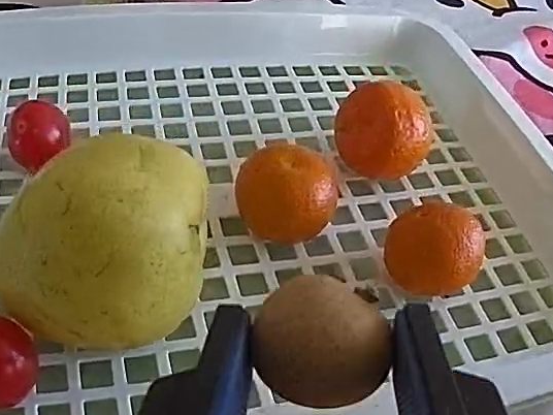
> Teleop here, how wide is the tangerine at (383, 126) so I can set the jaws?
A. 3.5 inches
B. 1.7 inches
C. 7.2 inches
B
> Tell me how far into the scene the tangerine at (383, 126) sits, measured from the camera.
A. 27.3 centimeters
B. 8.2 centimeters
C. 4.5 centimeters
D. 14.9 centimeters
A
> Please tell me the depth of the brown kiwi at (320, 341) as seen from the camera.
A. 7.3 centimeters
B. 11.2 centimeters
B
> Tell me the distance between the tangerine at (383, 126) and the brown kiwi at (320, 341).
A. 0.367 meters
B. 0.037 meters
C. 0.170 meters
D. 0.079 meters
C
